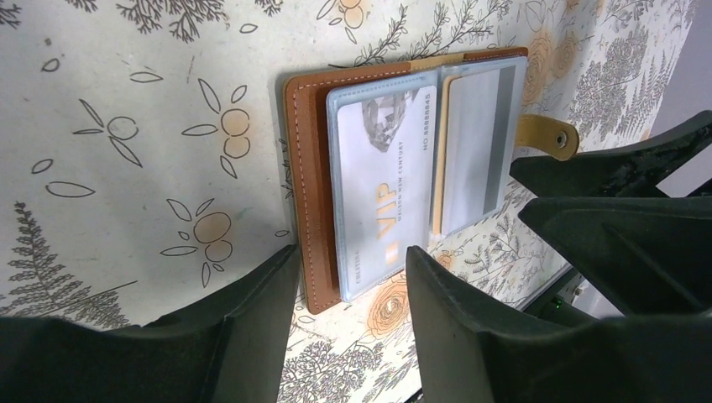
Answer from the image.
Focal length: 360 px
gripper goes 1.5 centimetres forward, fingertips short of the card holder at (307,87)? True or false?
true
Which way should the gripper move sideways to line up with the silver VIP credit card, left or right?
right
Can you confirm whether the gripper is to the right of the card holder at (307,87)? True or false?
true
